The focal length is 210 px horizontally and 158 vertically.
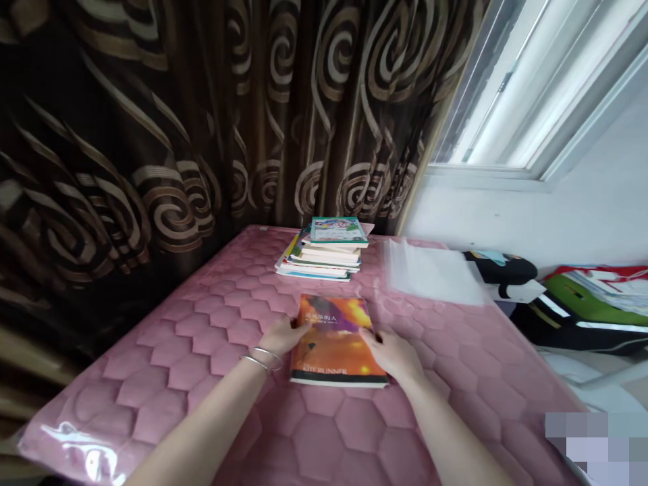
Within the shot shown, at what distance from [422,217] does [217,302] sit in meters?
0.936

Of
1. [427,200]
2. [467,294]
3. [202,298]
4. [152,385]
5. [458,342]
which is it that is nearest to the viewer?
[152,385]

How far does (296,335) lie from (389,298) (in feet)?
0.965

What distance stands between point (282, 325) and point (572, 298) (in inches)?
59.75

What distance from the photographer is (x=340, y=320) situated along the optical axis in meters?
0.449

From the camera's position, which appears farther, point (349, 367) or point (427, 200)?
point (427, 200)

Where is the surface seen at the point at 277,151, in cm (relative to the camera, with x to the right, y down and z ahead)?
(-15.3, -39.5, 68.0)

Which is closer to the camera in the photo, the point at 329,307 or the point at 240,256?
the point at 329,307

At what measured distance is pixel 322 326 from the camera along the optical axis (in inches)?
16.79

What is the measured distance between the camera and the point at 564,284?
119.3 centimetres

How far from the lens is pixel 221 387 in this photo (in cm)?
26.5

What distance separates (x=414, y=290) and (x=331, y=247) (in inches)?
10.30

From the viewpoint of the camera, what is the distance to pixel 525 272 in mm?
1002

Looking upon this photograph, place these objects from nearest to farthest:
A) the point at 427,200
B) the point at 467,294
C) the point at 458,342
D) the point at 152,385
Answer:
the point at 152,385 < the point at 458,342 < the point at 467,294 < the point at 427,200

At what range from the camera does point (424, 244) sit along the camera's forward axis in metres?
0.829

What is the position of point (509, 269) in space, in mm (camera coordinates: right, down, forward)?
(797, 152, 985)

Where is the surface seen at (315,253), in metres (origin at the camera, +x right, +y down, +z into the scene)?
(-0.023, 0.035, 0.553)

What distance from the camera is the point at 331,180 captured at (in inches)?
31.68

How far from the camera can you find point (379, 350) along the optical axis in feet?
1.171

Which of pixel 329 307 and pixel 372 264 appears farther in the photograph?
pixel 372 264

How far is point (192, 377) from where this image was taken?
1.092 feet

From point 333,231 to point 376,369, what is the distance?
411 millimetres

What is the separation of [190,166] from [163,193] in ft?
0.383
